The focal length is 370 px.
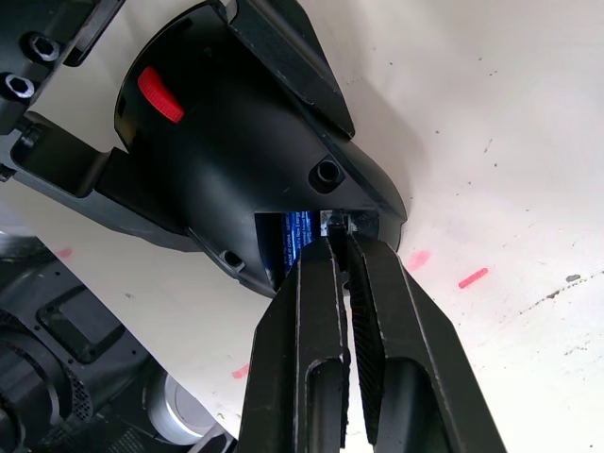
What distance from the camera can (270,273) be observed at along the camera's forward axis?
115 mm

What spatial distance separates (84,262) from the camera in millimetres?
165

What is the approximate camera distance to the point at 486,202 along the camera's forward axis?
0.397 feet

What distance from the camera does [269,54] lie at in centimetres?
9.2

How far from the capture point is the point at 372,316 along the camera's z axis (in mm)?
66

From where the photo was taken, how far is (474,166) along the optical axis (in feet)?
0.39

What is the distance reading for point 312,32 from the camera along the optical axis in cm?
10.3

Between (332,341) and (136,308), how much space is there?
0.13 m

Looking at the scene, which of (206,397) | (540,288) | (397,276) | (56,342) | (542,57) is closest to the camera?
(397,276)

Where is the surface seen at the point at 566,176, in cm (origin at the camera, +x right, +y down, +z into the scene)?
(8.2, -1.4, 11.4)

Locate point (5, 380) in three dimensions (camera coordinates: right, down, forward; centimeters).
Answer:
(-23.0, 12.2, 28.0)

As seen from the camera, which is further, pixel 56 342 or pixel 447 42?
pixel 56 342

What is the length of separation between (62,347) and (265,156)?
0.959 ft

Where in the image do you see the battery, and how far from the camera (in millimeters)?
(288, 238), 115 millimeters

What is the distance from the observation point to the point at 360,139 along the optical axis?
0.403 ft

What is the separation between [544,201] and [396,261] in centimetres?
6.8

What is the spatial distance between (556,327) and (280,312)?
0.369ft

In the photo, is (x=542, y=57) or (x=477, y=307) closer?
(x=542, y=57)
